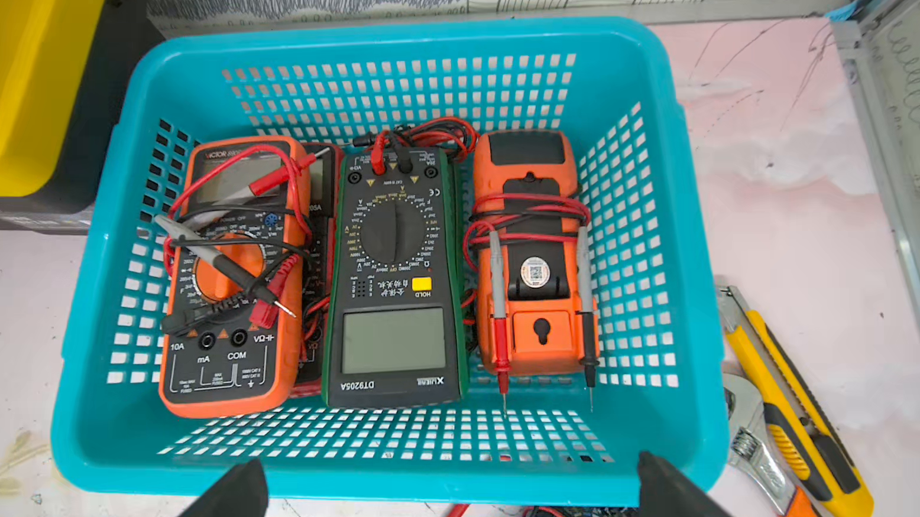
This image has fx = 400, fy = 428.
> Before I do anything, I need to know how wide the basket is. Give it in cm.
That'd be about 35.8 cm.
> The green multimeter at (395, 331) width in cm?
8.4 cm or so.
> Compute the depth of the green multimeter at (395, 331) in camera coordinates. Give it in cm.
24.5 cm, roughly.
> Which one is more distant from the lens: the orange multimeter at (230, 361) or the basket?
The basket sits farther back.
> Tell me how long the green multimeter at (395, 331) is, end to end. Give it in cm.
I make the green multimeter at (395, 331) about 16.4 cm.
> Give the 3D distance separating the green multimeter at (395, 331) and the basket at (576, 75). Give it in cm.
They're about 20.6 cm apart.
